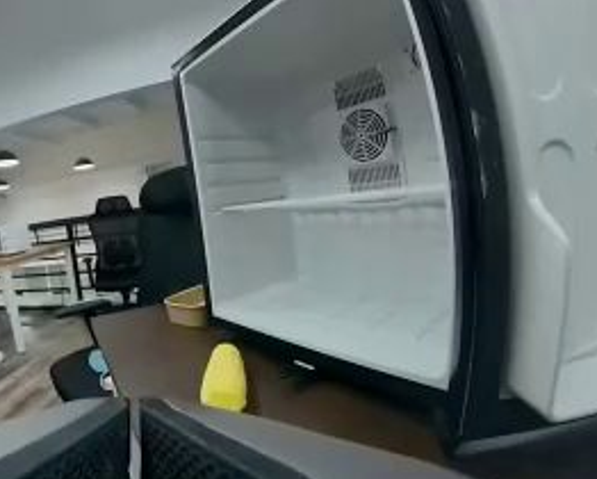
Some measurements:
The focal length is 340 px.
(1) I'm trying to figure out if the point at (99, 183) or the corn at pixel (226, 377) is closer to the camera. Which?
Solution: The corn at pixel (226, 377).
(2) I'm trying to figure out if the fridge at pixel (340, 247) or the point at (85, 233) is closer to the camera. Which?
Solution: The fridge at pixel (340, 247).
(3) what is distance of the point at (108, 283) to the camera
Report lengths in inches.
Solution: 106.8 in.
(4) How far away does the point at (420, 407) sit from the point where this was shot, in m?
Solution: 0.368 m.
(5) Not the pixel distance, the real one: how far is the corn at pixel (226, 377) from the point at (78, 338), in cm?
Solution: 263.1 cm.
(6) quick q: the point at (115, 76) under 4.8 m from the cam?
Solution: Yes.
